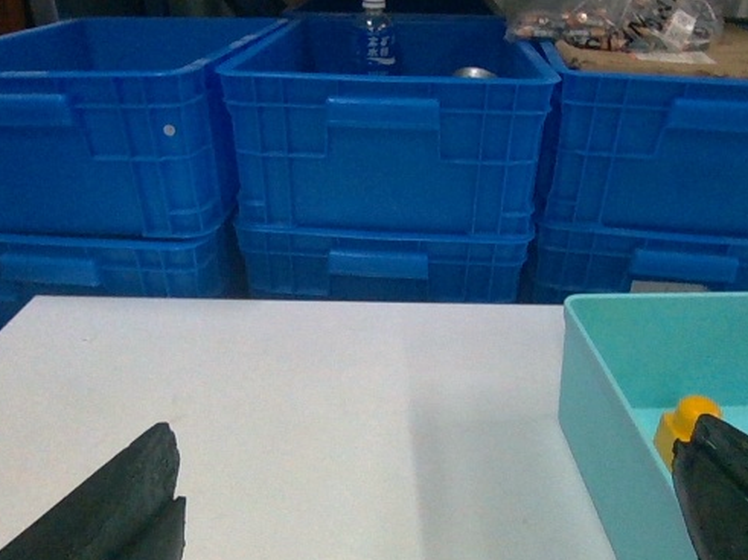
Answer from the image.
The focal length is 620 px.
How far away is the box seen at (610,416) from the hand's fingertips? Reply in plain English. Around 11.5 inches, I'd say.
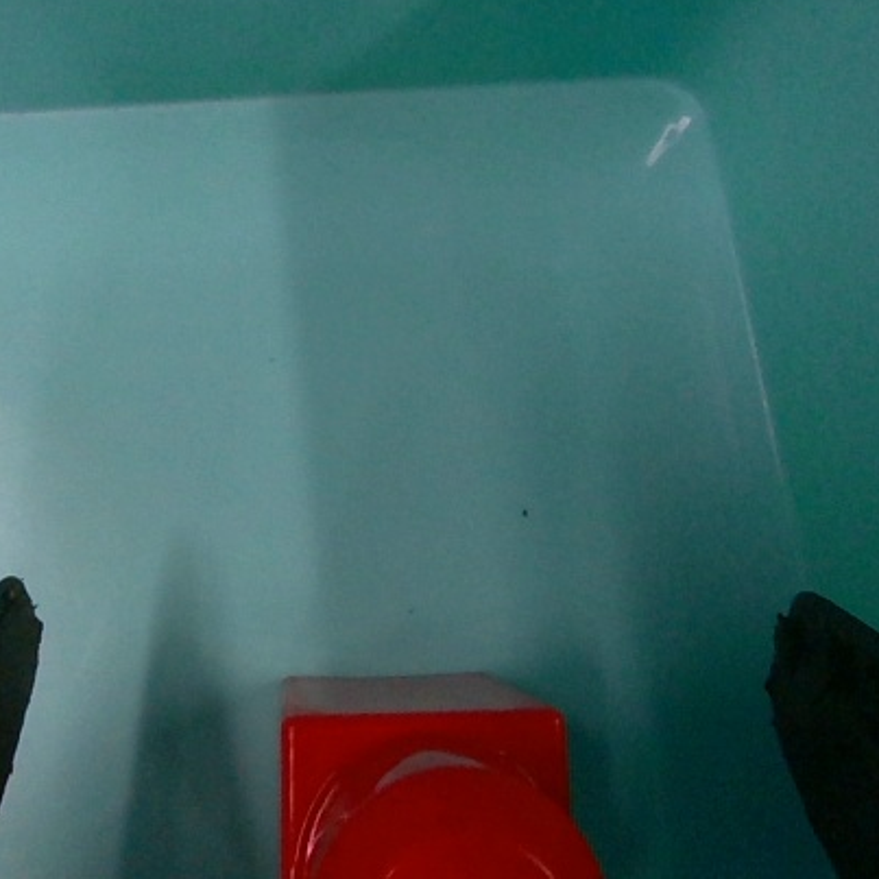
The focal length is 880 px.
How far away is the red block seen at (422,777) from the hand's fingertips? Reply in plain English. Around 1.1 inches, I'd say.
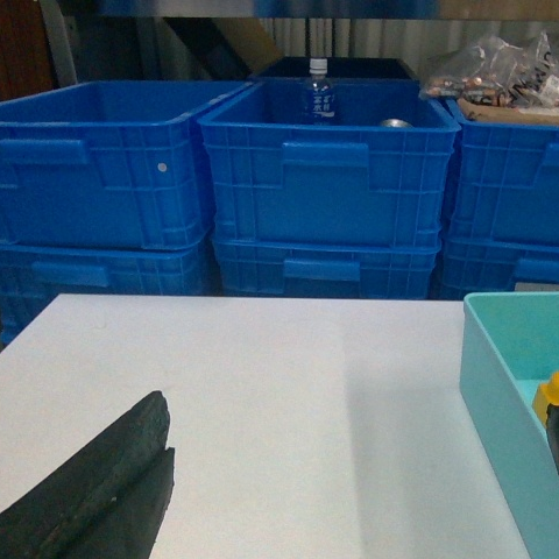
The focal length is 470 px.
How far away is the blue box seen at (489,360) from the hand's fingertips? Reply in plain English. Around 11.9 inches, I'd say.
